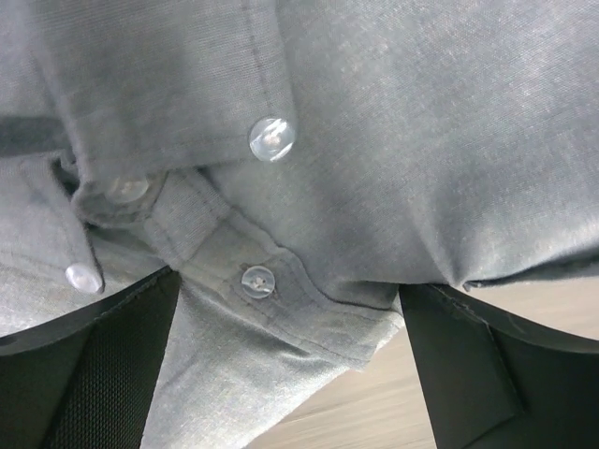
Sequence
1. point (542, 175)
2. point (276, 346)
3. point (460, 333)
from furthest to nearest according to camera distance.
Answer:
1. point (276, 346)
2. point (542, 175)
3. point (460, 333)

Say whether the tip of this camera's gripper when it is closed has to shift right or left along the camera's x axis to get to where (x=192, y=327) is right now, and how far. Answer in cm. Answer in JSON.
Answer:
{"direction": "left", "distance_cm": 4.0}

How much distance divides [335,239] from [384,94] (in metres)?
0.049

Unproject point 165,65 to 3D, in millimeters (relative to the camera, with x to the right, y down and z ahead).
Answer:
(-39, -46, 104)

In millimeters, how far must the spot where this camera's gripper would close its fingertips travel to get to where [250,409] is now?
66

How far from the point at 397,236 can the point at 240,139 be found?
0.061 meters

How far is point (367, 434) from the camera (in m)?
0.233

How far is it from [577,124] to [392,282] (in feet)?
0.257

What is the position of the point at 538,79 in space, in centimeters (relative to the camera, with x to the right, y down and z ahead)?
(7.3, -4.5, 11.1)

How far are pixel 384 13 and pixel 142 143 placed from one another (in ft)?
0.261

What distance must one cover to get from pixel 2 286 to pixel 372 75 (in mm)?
147

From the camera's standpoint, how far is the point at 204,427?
16.3 cm

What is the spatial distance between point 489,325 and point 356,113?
0.069 meters

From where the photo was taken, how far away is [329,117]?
0.367 ft

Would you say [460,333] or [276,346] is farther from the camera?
[276,346]

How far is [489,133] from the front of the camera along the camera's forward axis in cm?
11.5

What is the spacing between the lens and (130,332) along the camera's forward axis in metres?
0.104

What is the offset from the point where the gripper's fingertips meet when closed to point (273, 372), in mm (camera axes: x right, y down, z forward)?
(-8, 42, 2)

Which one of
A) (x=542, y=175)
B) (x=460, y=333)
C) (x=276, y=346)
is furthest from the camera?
(x=276, y=346)

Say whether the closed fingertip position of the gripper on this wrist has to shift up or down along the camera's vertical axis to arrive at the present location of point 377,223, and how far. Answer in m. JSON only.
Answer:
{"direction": "up", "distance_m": 0.019}

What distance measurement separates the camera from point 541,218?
119 mm

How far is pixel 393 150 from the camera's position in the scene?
11.6cm

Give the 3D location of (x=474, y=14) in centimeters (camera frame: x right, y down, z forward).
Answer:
(5.0, -6.0, 10.3)

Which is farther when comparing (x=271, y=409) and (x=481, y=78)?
(x=271, y=409)

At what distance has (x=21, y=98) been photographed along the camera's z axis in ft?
0.352

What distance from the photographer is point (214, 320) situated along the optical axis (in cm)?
14.6
